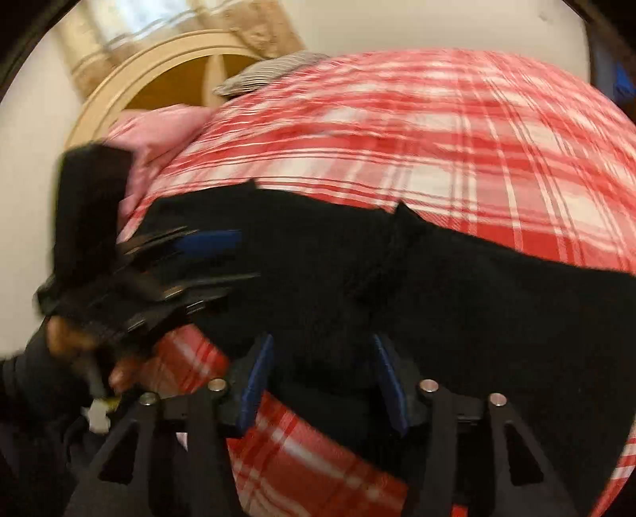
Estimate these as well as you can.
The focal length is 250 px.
[request] please estimate depth for the pink pillow at pixel (158,135)
[reply] 406 millimeters
[request] How far away does the point at (158,129) sit from the point where this was shot?
[reply] 403 millimeters
[request] Which is closest to the camera between the point at (222,93) and the point at (302,141)?
[reply] The point at (302,141)
